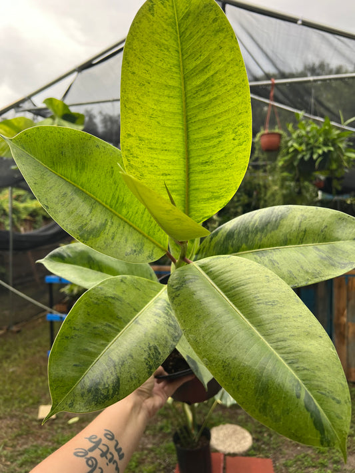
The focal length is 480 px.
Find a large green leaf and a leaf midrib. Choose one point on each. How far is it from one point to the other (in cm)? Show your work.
Large green leaf: at (264, 347), depth ~ 50.3 cm
Leaf midrib: at (267, 344), depth ~ 50.4 cm
Gap across the image ~ 0.4 cm
Depth gap = 50.4 - 50.3 = 0.1 cm
Total distance = sqrt(gap across the image**2 + depth gap**2) = sqrt(0.4**2 + 0.1**2) = 0.4 cm
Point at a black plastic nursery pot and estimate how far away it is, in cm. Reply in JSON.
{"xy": [190, 386], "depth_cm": 71.2}
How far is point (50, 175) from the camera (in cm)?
54.4
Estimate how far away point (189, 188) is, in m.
0.551
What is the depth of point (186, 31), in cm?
51.5
